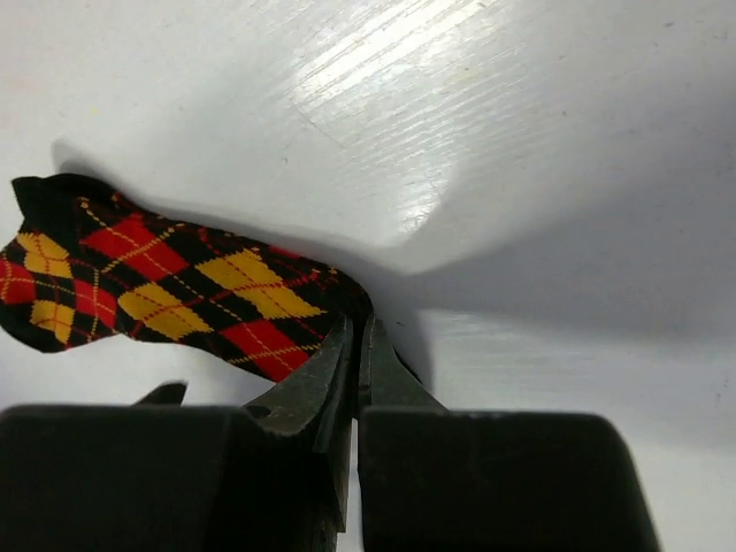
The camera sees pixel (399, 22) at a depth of 109 millimeters.
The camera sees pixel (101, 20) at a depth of 151 millimeters.
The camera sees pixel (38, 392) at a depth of 452 millimeters.
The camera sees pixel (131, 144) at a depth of 179 millimeters.
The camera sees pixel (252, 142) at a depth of 150 millimeters.
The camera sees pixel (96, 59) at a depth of 163 millimeters.
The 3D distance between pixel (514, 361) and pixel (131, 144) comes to 167 millimeters.
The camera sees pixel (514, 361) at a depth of 150 millimeters.
